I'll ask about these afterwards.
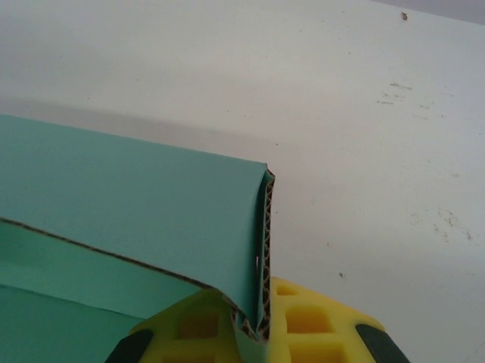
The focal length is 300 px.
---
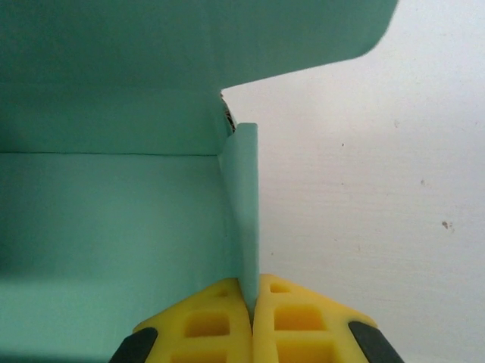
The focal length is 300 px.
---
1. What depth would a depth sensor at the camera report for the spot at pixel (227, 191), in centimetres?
11.9 centimeters
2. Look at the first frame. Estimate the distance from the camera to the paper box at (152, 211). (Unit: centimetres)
8.3 centimeters
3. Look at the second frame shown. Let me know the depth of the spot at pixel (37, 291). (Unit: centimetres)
11.5 centimeters
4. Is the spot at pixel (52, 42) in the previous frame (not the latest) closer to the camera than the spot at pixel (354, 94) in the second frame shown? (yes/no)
no
